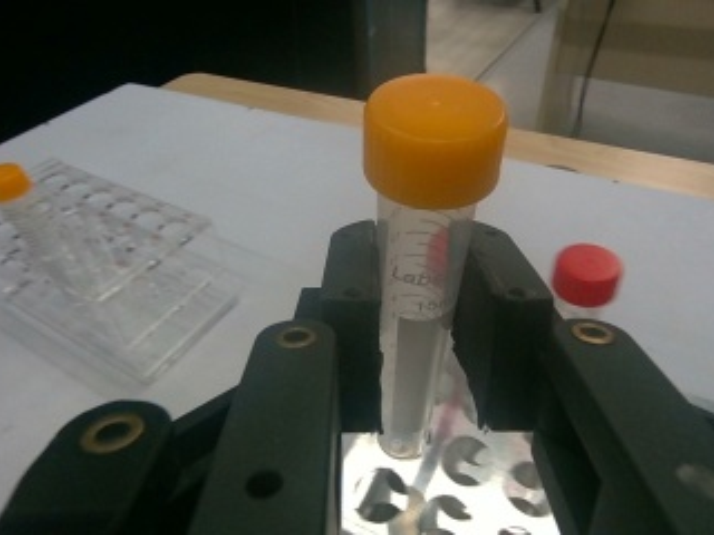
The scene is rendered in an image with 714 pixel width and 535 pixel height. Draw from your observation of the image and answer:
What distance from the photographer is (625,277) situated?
32.7 cm

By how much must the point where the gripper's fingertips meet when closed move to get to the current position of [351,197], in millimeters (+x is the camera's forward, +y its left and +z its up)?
(311, 19, 70)

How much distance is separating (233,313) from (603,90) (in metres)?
2.259

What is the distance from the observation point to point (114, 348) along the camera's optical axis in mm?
313

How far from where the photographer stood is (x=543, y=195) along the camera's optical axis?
406mm

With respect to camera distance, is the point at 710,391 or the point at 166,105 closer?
the point at 710,391

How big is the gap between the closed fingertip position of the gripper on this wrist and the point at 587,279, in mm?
68

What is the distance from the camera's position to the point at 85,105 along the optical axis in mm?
601

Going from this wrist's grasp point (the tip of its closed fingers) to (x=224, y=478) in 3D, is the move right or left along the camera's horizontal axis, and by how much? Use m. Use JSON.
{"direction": "left", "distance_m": 0.028}

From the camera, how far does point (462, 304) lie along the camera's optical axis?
0.092m

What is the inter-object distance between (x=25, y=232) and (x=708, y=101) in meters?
2.462

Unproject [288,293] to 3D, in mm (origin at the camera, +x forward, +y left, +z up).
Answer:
(341, 47, -18)

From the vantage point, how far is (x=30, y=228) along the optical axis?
260 mm

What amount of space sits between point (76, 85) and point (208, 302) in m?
0.873

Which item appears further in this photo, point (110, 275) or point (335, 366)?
point (110, 275)

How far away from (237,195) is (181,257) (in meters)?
0.126

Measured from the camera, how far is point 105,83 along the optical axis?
1.027 m

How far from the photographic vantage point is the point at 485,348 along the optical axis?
8.2 centimetres

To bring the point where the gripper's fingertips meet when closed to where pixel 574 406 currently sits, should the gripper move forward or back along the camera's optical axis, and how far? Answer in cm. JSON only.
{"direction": "back", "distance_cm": 4.6}

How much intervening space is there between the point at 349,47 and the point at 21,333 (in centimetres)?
145.6

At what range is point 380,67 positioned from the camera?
1759 millimetres

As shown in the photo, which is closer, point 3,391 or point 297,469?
point 297,469

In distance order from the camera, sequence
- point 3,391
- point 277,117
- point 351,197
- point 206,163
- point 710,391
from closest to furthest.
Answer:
1. point 710,391
2. point 3,391
3. point 351,197
4. point 206,163
5. point 277,117

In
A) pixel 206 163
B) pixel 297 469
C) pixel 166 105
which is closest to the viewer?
pixel 297 469

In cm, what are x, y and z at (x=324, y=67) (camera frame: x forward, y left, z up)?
(156.2, 10.2, 64.2)

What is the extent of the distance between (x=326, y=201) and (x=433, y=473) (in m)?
0.289

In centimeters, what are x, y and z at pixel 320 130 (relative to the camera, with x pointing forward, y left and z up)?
(51.8, 3.8, 14.6)
